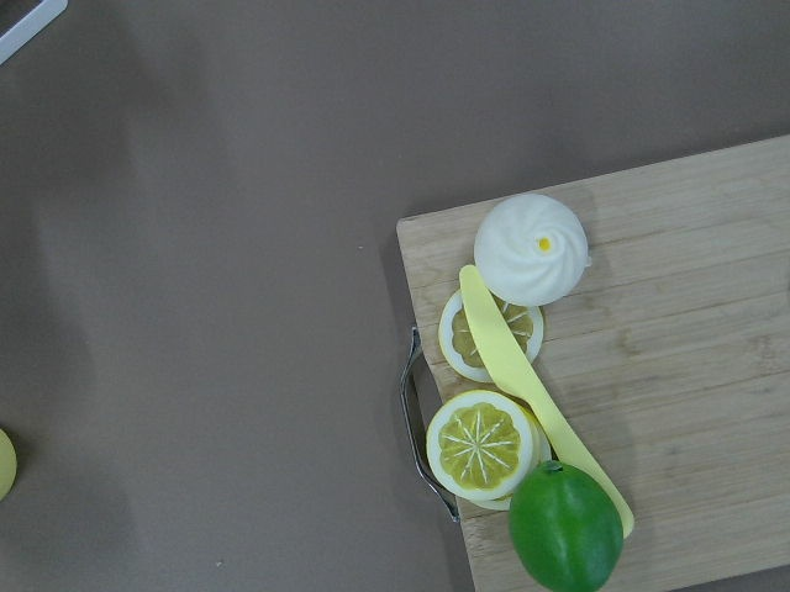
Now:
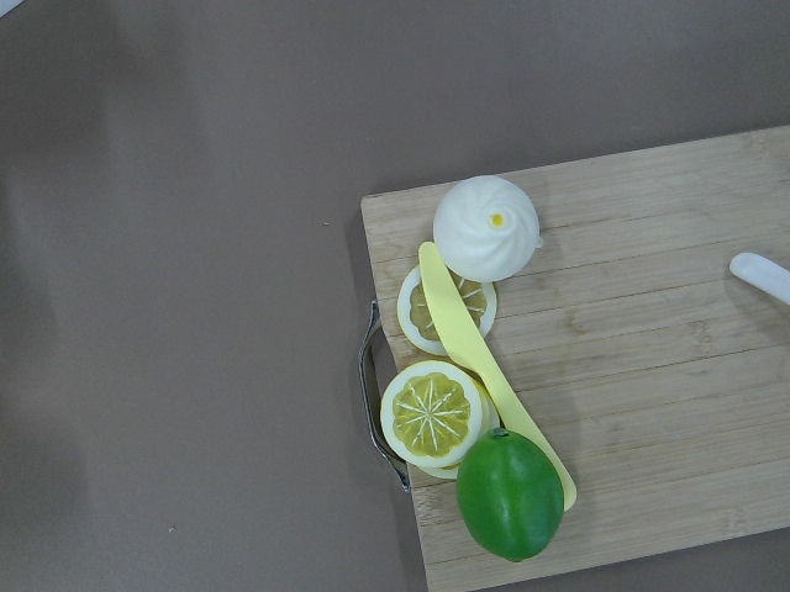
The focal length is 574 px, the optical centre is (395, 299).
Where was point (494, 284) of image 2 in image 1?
[541, 307]
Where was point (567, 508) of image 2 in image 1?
[625, 538]
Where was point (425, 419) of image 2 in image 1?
[473, 451]
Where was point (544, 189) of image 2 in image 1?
[591, 203]
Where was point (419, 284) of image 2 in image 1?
[460, 309]
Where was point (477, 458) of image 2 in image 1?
[530, 494]
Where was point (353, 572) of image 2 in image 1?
out of view
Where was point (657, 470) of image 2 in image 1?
[718, 494]
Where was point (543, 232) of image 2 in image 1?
[591, 249]
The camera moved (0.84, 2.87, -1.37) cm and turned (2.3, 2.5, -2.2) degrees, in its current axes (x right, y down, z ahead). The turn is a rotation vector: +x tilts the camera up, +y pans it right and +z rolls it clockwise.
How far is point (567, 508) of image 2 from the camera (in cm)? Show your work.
Same point in image 1: (625, 538)
Lens distortion: small
Corrected for the turn = (625, 538) rotated by (-2.3, -2.5, 2.2) degrees = (591, 570)
Parallax in y = 570 − 508 = 62 px
Pixels from centre = 570 − 299 = 271 px
Depth = (focal length × move down − pixels from centre × move ahead) / parallax = (574 × 2.87 − 271 × (-1.37)) / 62 = (1647.38 − (-371.27)) / 62 = 2018.65 / 62 = 32.6 cm
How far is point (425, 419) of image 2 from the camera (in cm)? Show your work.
Same point in image 1: (473, 451)
Lens distortion: small
Corrected for the turn = (473, 451) rotated by (-2.3, -2.5, 2.2) degrees = (442, 478)
Parallax in y = 478 − 419 = 59 px
Pixels from centre = 478 − 299 = 179 px
Depth = (focal length × move down − pixels from centre × move ahead) / parallax = (574 × 2.87 − 179 × (-1.37)) / 59 = (1647.38 − (-245.23)) / 59 = 1892.61 / 59 = 32.1 cm
